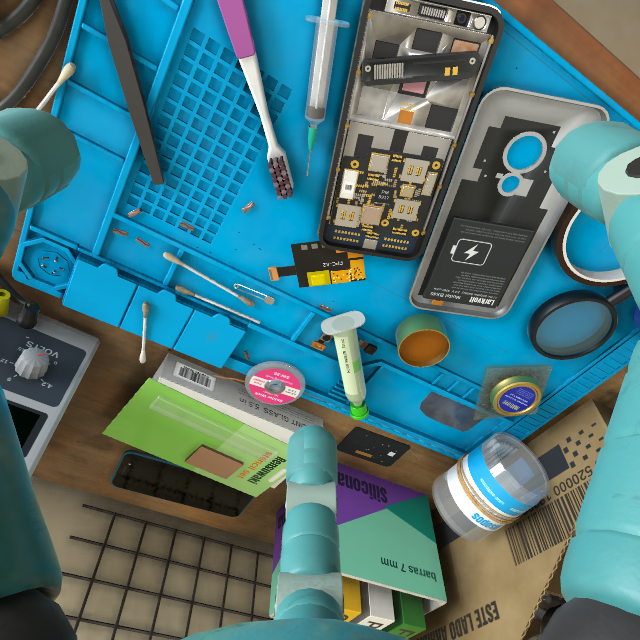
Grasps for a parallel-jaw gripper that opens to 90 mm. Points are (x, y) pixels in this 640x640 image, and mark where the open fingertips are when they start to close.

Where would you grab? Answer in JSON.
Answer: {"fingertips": [[327, 367], [376, 361]]}

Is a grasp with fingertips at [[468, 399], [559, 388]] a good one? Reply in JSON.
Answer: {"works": true}

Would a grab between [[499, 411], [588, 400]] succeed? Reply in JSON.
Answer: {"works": false, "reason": "slips"}

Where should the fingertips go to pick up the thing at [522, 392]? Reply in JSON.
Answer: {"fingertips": [[478, 405], [551, 380]]}

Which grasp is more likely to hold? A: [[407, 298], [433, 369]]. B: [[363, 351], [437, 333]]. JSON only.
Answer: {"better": "A", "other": "blocked"}

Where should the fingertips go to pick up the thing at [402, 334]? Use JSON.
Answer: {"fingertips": [[382, 345], [460, 327]]}

